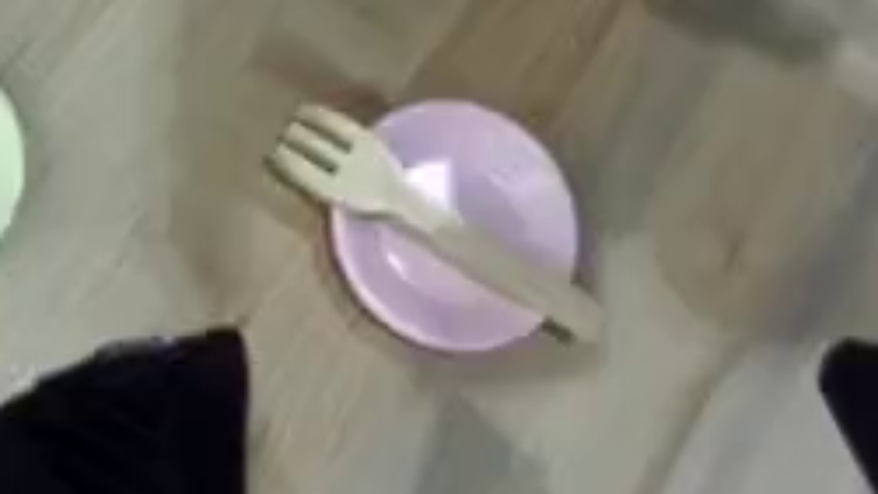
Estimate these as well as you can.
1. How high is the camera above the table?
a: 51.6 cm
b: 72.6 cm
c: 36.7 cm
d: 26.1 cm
c: 36.7 cm
